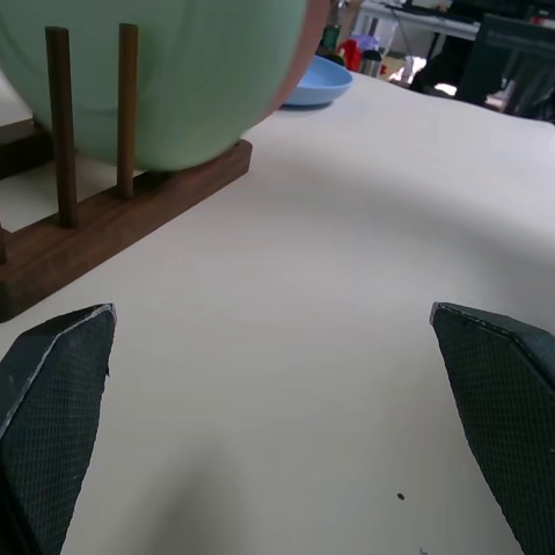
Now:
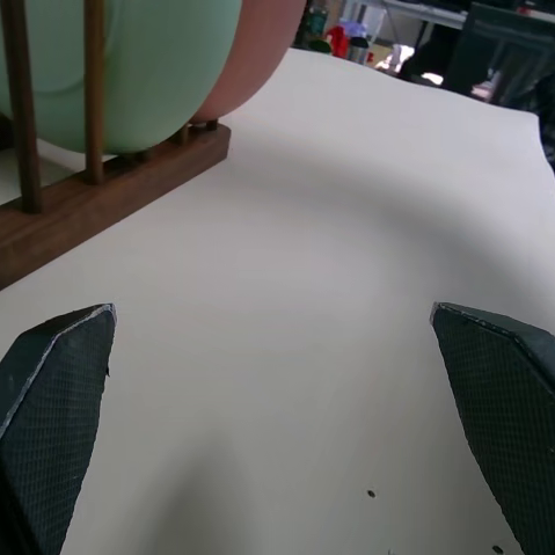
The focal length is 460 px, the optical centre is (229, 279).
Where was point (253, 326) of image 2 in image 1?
[281, 334]
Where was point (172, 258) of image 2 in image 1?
[200, 270]
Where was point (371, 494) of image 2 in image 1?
[400, 496]
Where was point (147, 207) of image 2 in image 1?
[174, 221]
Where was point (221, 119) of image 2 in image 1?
[243, 135]
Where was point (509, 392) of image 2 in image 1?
on the gripper
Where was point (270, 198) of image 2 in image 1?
[292, 211]
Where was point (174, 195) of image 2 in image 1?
[199, 208]
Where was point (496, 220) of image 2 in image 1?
[516, 230]
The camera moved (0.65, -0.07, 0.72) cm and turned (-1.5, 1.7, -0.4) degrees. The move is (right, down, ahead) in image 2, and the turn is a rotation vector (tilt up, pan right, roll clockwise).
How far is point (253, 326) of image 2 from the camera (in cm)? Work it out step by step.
In image 1: (281, 334)
Lens distortion: small
Corrected for the turn = (281, 334) rotated by (1.5, -1.7, 0.4) degrees = (267, 322)
Disparity in x = 267 − 253 = 14 px
Pixels from centre = 267 − 229 = 38 px
Depth = (focal length × move right − pixels from centre × move ahead) ÷ disparity = (460 × 0.65 − 38 × 0.72) ÷ 14 = (299 − 27.36) ÷ 14 = 271.64 ÷ 14 = 19.4 cm
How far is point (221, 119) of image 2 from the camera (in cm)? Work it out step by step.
In image 1: (243, 135)
Lens distortion: small
Corrected for the turn = (243, 135) rotated by (1.5, -1.7, 0.4) degrees = (230, 122)
Disparity in x = 230 − 221 = 9 px, too small to triangulate
Estimated depth ≈ 38.5 cm
